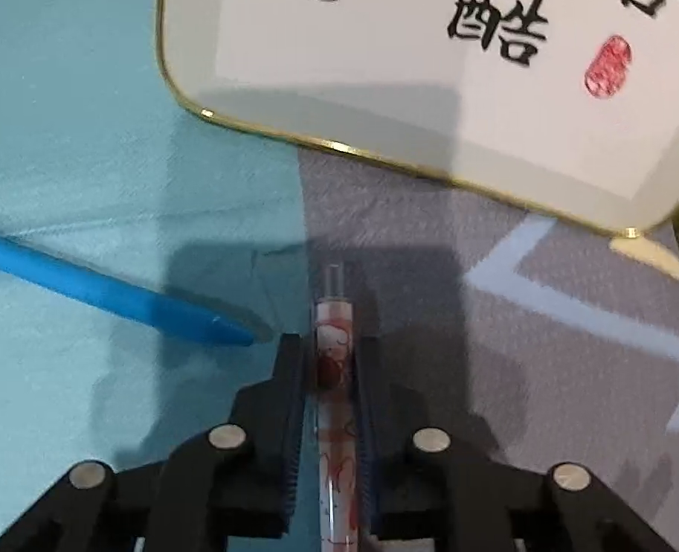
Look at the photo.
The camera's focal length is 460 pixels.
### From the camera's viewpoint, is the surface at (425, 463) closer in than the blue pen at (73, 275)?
yes

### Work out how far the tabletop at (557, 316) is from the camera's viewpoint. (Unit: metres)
0.143

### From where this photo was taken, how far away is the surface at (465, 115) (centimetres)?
12.7

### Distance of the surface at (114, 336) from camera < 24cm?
yes

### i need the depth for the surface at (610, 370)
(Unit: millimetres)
140

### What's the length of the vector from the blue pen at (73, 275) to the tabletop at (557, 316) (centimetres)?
15.6

